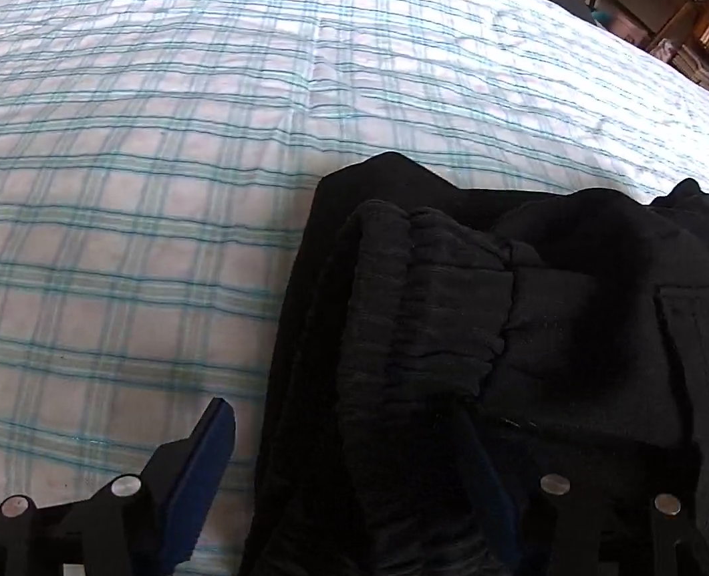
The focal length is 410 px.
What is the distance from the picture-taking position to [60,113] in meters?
0.193

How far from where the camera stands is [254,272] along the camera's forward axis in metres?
0.174

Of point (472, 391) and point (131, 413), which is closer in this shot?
point (472, 391)

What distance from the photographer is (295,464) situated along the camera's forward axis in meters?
0.113

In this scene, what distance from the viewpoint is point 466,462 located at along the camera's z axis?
88 mm

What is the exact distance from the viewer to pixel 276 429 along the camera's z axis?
0.121 metres

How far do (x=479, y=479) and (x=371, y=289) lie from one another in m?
0.057

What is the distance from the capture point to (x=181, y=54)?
0.806 feet

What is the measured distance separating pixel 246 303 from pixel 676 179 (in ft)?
1.397

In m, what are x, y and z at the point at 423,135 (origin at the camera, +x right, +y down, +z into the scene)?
(0.044, -0.097, 0.246)

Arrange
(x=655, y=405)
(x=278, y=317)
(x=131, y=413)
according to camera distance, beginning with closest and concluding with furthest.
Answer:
(x=655, y=405), (x=131, y=413), (x=278, y=317)

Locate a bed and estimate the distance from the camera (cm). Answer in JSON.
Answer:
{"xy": [77, 190], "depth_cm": 16.9}

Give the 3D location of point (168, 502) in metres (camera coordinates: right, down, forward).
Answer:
(-0.035, 0.041, 0.066)

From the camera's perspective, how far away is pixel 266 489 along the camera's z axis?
0.113 m

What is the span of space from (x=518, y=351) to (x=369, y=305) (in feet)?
0.151

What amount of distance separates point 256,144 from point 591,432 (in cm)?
20.5

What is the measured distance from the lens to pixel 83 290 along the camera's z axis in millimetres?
148
